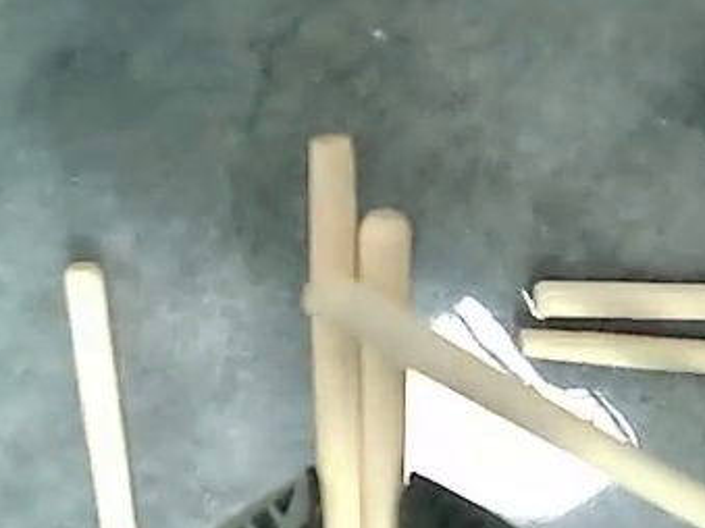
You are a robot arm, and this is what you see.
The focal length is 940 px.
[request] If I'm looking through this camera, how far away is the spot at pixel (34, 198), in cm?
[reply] Approx. 14.7 centimeters.
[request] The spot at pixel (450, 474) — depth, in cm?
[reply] Approx. 16.3 centimeters.
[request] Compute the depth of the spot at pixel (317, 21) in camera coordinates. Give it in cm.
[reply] Approx. 13.6 centimeters.
